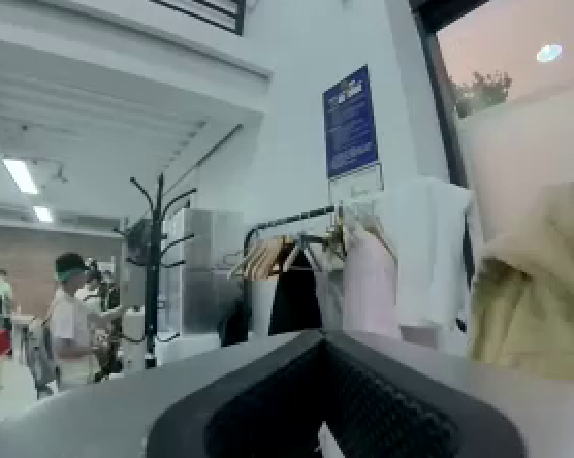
Operator: So how far away from us is the spot at [236, 77] in this picture in m?
Robot: It's about 1.87 m away.
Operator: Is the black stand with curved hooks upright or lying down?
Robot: Upright
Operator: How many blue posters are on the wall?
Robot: There is one blue poster on the wall.
Operator: Distance to the spot at [254, 143] exceeds distance to the spot at [294, 52] by how much in m?
Robot: That's about 0.34 m.
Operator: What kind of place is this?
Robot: An indoor room with white walls
Operator: Is the spot at [176, 217] located more distant from the camera compared to the garment at [548, 296]?
Robot: Yes
